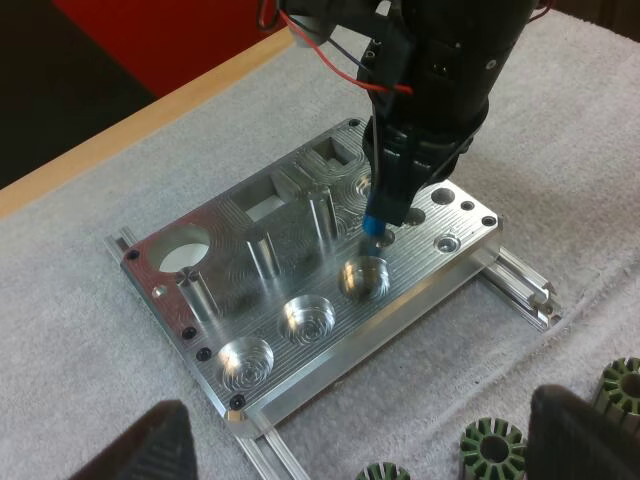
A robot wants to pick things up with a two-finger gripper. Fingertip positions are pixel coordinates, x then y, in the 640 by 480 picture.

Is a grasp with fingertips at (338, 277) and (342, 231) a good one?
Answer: No

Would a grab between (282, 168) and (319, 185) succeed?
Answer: No

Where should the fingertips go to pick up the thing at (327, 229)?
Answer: [[304, 222], [345, 222]]

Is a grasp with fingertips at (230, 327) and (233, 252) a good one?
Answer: No

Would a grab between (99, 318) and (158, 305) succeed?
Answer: No

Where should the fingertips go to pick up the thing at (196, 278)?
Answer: [[175, 315], [226, 288]]

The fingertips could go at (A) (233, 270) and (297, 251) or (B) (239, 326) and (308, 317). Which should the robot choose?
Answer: A

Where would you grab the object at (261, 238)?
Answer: [[241, 270], [290, 253]]

